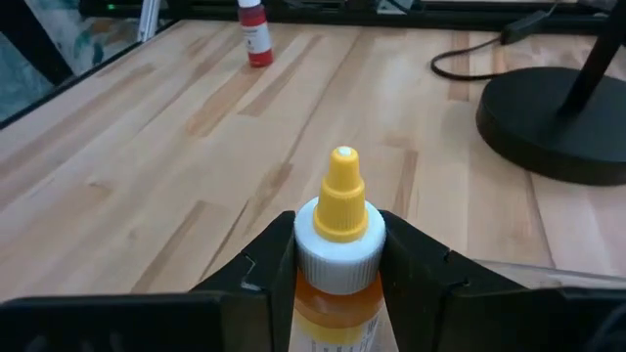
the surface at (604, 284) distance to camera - 19.8 cm
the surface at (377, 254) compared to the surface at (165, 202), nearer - The surface at (377, 254)
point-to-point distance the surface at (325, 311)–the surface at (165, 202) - 23.4 cm
